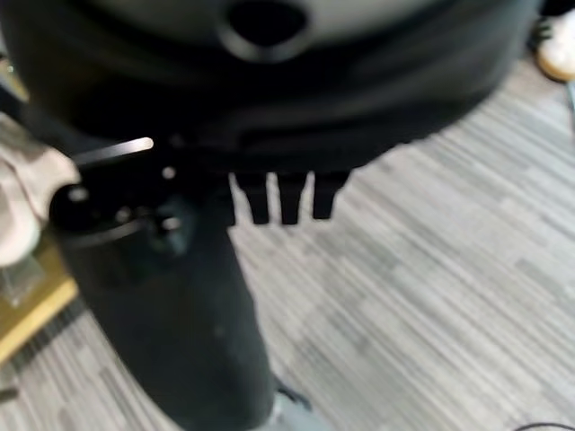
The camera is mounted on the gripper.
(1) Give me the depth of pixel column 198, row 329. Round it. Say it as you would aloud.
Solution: seven centimetres
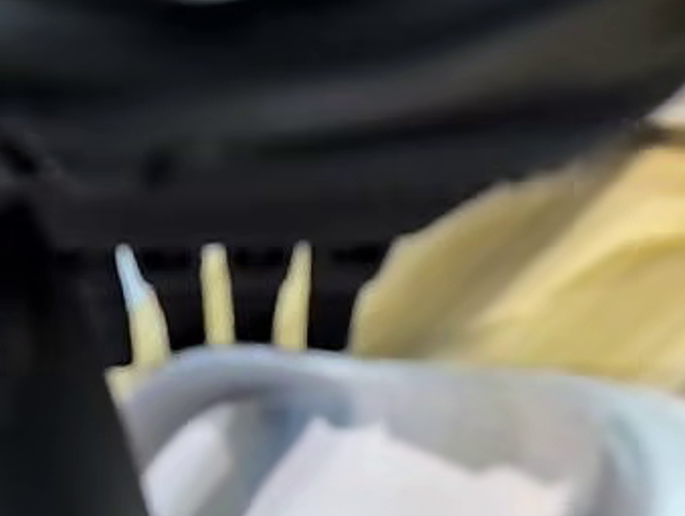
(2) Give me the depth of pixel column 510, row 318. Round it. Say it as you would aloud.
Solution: sixteen centimetres
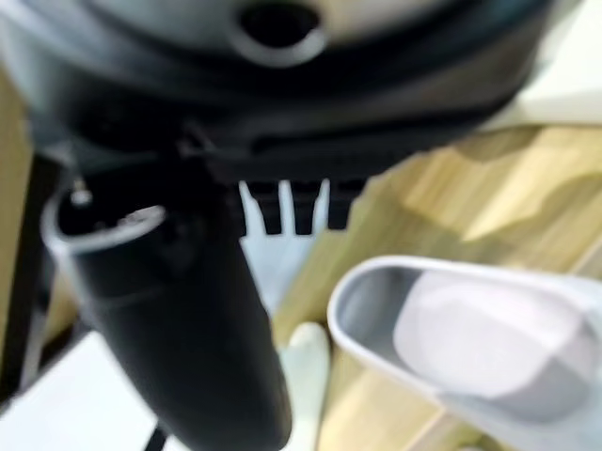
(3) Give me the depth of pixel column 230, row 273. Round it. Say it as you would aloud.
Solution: six centimetres
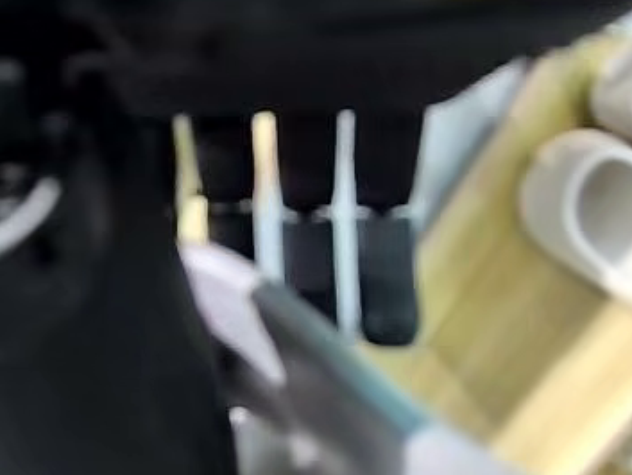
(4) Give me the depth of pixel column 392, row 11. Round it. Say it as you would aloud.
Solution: five centimetres
